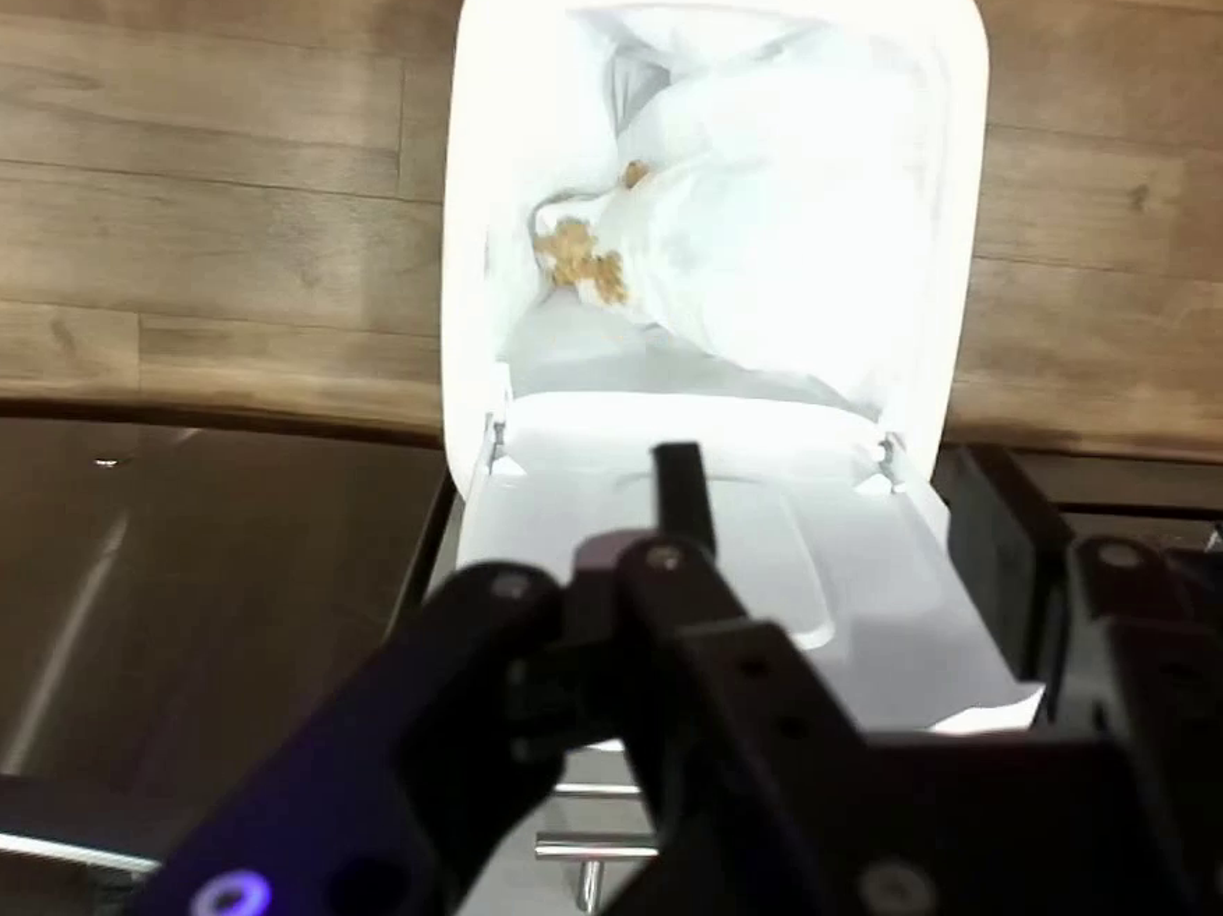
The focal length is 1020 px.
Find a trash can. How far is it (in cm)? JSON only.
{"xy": [472, 220], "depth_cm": 59.7}
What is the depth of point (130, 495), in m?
0.922
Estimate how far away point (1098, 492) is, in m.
1.208
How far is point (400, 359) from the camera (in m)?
1.198
